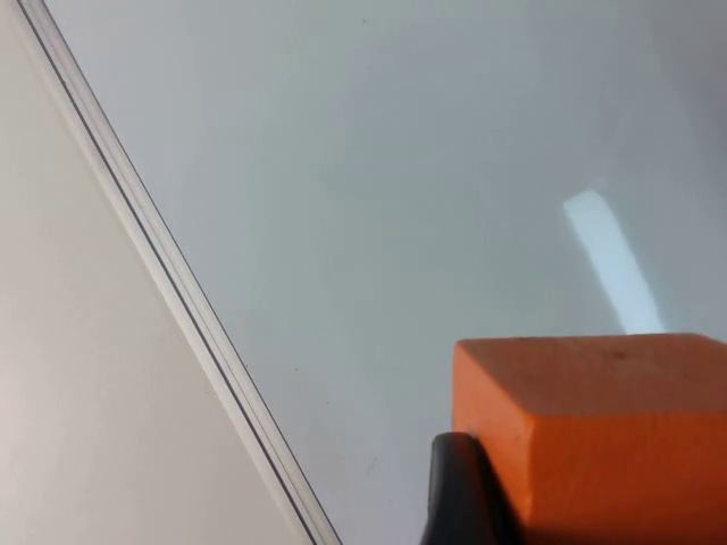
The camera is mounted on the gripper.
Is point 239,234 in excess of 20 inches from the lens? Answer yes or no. No
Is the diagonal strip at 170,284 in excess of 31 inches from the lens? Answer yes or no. No
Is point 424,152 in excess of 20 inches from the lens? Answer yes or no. No
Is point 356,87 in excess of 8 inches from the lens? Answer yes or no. Yes
